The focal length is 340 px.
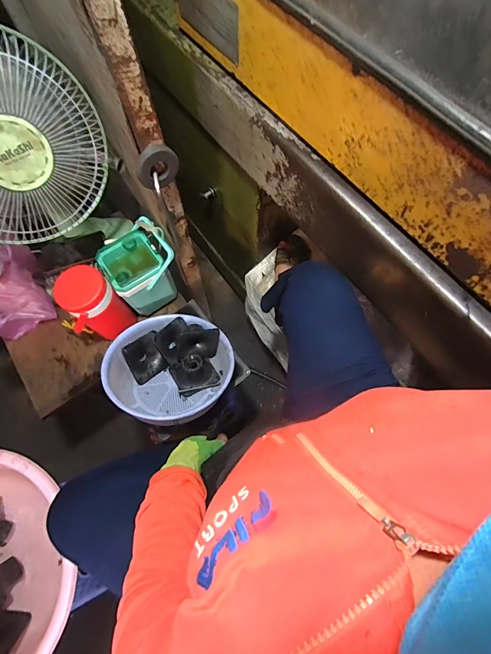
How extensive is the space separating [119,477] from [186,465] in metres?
0.170

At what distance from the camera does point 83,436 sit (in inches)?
44.58

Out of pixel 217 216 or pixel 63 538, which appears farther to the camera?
pixel 217 216

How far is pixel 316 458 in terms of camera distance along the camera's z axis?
27.7 centimetres

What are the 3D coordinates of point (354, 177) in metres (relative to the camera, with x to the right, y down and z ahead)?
(0.160, -0.220, 0.500)

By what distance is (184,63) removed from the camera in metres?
0.679

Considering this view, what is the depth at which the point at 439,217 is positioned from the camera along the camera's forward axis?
0.420 meters

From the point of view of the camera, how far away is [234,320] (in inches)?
54.60

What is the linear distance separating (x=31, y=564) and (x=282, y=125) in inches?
38.47

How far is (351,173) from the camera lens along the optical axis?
49.9cm

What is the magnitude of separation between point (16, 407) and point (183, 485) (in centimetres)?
114.0

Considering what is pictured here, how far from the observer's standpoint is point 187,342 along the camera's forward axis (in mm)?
775

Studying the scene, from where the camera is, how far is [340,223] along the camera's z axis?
21.52 inches

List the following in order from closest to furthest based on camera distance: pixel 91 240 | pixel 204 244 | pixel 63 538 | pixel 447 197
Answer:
pixel 447 197
pixel 63 538
pixel 91 240
pixel 204 244

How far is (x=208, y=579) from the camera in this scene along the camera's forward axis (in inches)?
9.21

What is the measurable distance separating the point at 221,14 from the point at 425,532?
28.29 inches

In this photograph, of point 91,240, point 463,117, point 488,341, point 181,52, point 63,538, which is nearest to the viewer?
point 463,117

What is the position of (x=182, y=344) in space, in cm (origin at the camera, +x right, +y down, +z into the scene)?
(-14.3, 4.1, 77.4)

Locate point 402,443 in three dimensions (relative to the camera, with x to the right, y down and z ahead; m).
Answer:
(0.114, 0.085, 0.247)

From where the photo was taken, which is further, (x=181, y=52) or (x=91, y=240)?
(x=91, y=240)

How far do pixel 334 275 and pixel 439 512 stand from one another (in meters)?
0.376

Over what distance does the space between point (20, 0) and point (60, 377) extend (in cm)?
86.7
